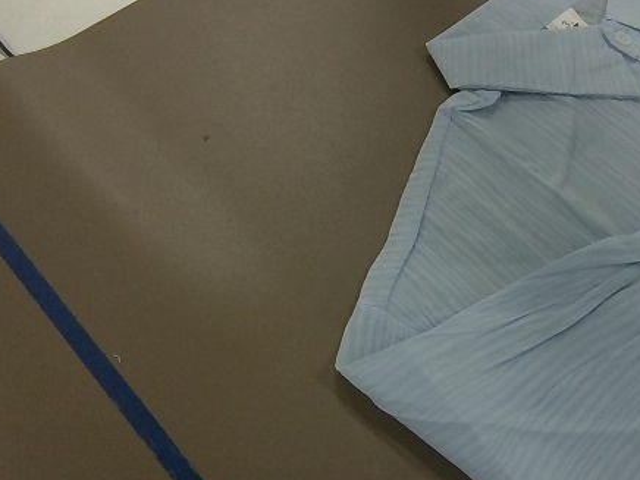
Q: The surface at (251, 360) or the surface at (451, 49): which one is farther away from the camera? Tell me briefly.
A: The surface at (451, 49), by depth.
Q: If I drew a straight line from the surface at (451, 49) to the surface at (82, 273), how long would it be (cm)? Tell me briefly.
A: Best guess: 25.6 cm.
Q: distance from camera to the surface at (82, 273) (cm)? Tell me briefly.
A: It's about 36.6 cm away.
Q: Now find how far the surface at (398, 424) is from the surface at (331, 401). Measure in cm. Tell me briefly.
A: Around 3.4 cm, point to point.
Q: Can you tell how far the surface at (2, 375) is from the camera (cm)? Tell me briefly.
A: Around 34.3 cm.
Q: How far away does the surface at (331, 401) sit from the point where this was shot (cm)? Tell me briefly.
A: Close to 33.2 cm.
